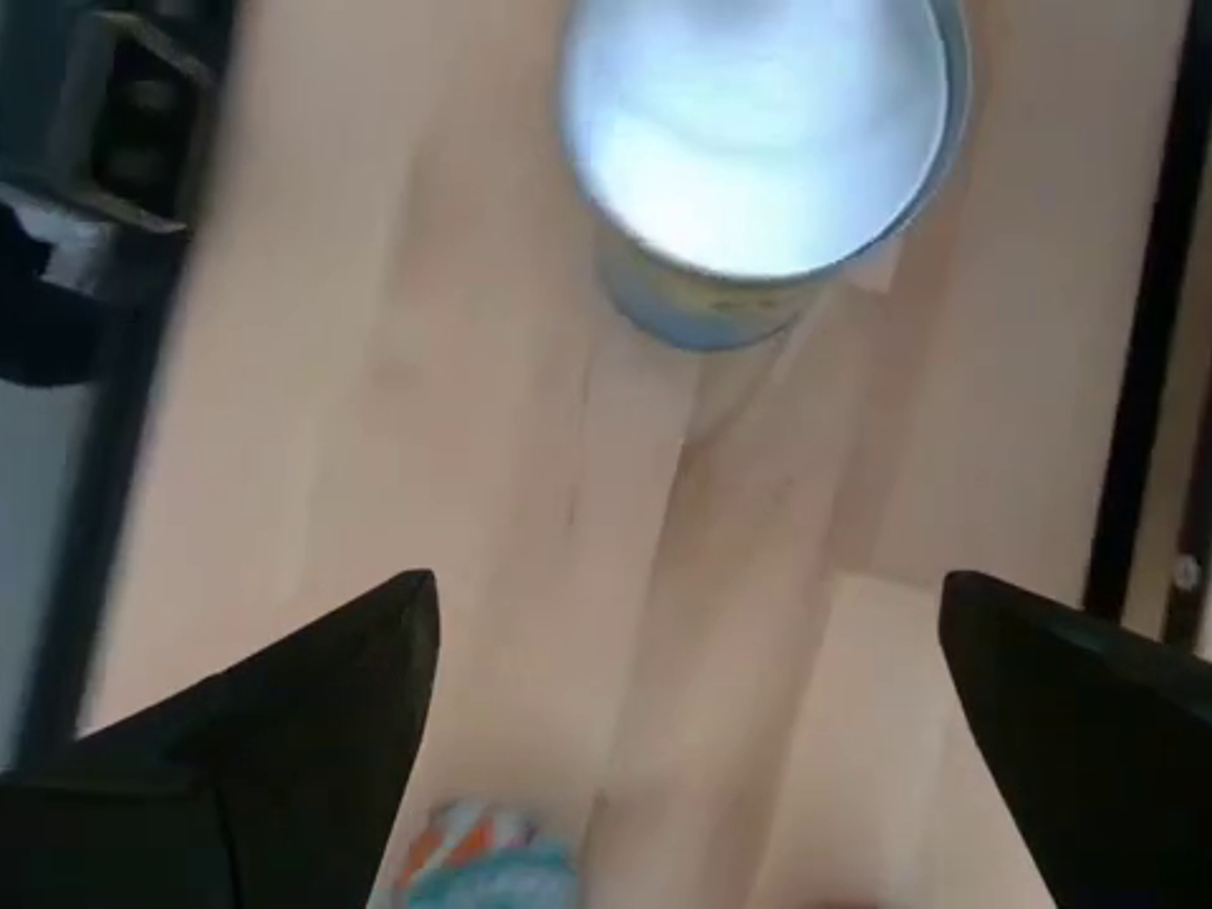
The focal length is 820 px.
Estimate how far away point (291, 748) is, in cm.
6.8
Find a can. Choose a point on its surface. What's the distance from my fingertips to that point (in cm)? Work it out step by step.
Where the fingertips would meet: pixel (705, 599), depth ~ 10.9 cm
Can: pixel (758, 152), depth ~ 12.4 cm
Forward = object depth - fingertip depth = 12.4 - 10.9 = 1.5 cm
Right of the fingertips ~ 1.0 cm
Down from the fingertips ~ -6.5 cm
Straight-line distance = sqrt(forward**2 + right**2 + down**2) = sqrt(1.5**2 + 1.0**2 + (-6.5)**2) = 6.7 cm
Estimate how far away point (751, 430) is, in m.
0.224
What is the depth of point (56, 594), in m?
0.226
